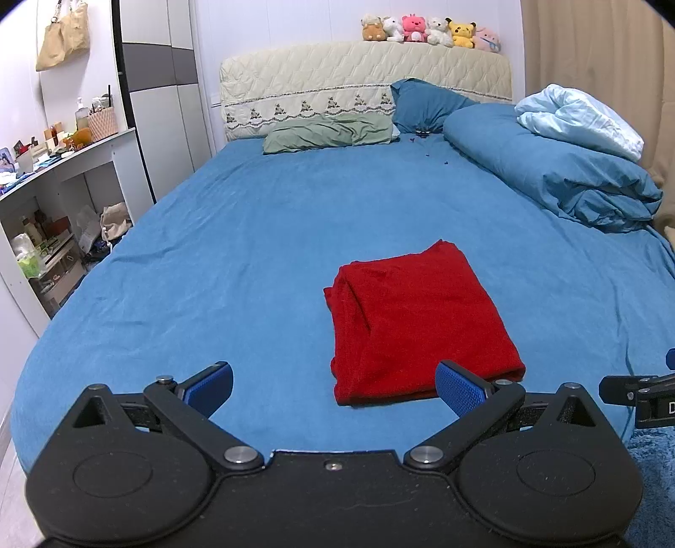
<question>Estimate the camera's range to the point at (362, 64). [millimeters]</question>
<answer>The point at (362, 64) has a depth from the camera of 1381 millimeters.</answer>
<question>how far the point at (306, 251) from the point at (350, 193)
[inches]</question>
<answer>Between the point at (306, 251) and the point at (350, 193), the distance is 12 inches.</answer>
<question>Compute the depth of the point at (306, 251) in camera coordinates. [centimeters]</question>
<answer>Looking through the camera, the point at (306, 251) is about 58 centimeters away.</answer>
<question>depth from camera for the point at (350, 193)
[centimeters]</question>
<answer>The point at (350, 193) appears at a camera distance of 80 centimeters.</answer>
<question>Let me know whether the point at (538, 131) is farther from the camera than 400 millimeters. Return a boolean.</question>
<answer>True</answer>
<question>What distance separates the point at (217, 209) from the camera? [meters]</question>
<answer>The depth of the point at (217, 209) is 0.79 meters.</answer>
